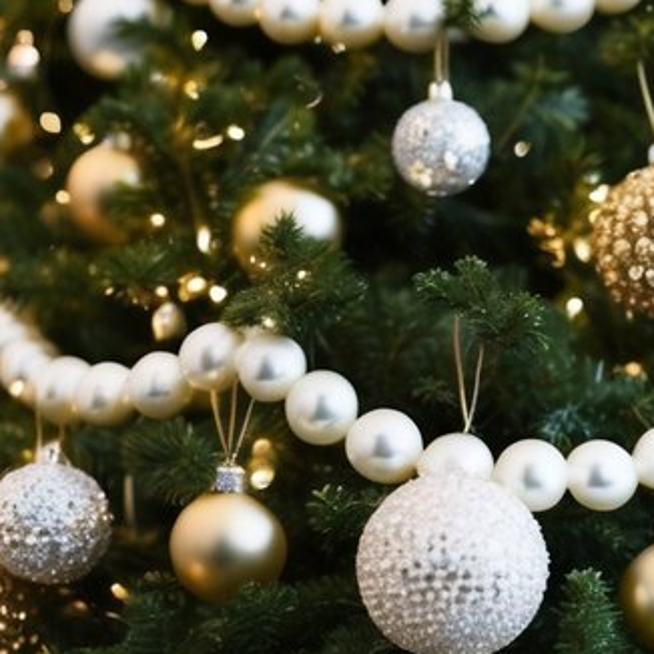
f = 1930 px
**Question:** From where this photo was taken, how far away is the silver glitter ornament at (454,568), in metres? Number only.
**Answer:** 0.947

